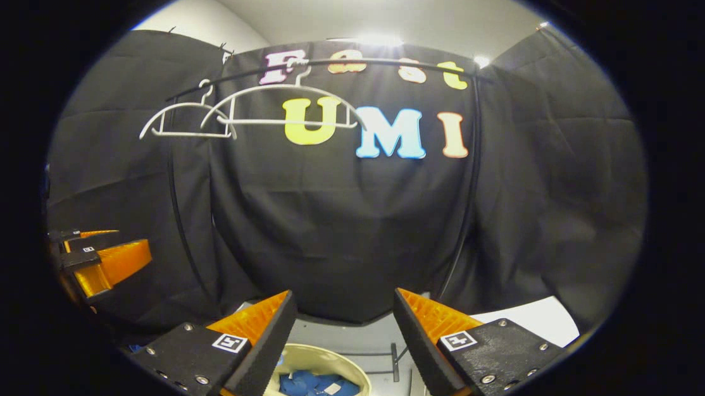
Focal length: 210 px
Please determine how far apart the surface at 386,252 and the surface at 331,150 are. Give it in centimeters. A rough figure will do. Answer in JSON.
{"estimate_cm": 66}
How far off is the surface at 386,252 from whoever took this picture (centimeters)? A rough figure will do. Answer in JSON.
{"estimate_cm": 101}
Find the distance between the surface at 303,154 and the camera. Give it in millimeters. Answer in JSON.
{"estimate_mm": 1000}
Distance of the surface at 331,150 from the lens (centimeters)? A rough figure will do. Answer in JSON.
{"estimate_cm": 100}
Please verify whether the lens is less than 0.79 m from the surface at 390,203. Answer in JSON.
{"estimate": false}
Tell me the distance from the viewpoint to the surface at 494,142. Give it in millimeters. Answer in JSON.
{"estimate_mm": 821}
